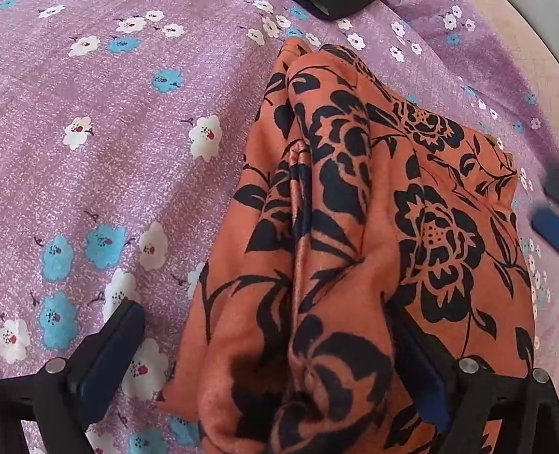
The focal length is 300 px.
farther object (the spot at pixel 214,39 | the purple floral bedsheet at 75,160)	the spot at pixel 214,39
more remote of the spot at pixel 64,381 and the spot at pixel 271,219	the spot at pixel 271,219
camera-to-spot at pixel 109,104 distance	5.6 inches
